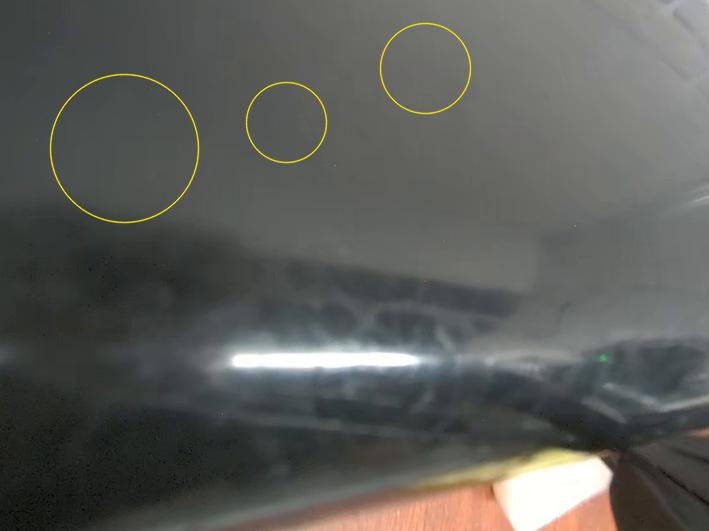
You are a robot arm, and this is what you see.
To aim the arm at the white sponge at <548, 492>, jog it 9 centimetres right and 18 centimetres down.
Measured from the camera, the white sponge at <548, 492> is 28 centimetres away.
